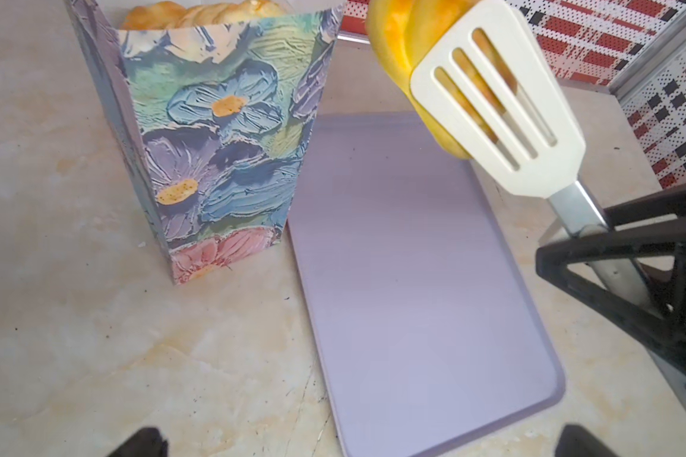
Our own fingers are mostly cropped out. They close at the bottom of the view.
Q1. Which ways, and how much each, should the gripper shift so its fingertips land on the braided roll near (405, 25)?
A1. 24 mm right, then 80 mm up, then 151 mm forward

